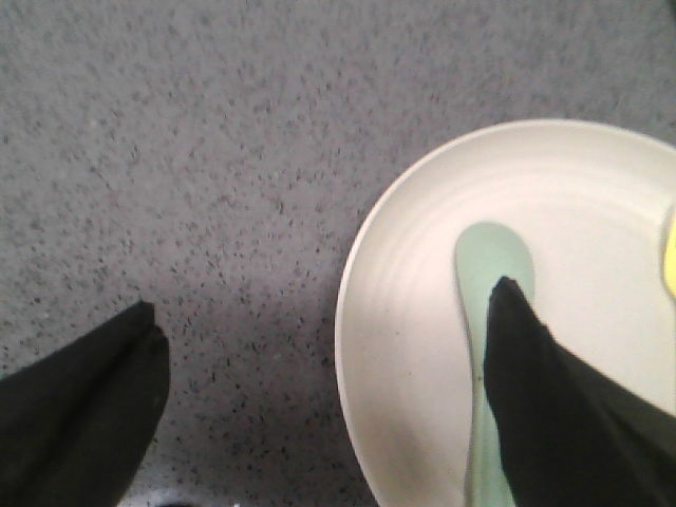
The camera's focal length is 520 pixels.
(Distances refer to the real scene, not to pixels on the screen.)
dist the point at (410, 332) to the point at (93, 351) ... 0.17 meters
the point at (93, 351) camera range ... 0.08 meters
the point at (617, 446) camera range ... 0.07 meters
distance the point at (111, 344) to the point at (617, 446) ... 0.08 meters
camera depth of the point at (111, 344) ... 0.08 meters
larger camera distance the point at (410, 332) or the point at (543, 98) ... the point at (543, 98)
